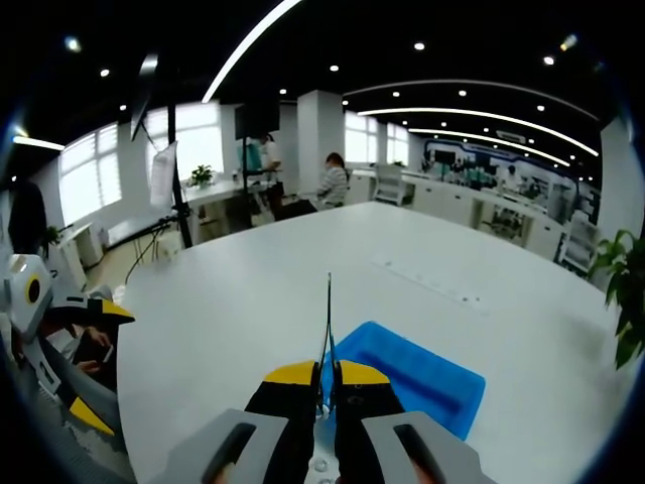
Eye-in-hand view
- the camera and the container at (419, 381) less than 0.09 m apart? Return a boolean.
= false
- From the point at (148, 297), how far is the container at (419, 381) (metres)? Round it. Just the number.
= 0.5
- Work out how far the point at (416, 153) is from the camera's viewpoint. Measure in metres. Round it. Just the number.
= 5.4
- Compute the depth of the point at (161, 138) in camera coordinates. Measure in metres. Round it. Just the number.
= 2.6
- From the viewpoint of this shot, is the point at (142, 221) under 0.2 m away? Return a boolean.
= false
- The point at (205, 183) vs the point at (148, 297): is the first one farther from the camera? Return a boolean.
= true
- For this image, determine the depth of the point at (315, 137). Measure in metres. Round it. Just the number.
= 3.6
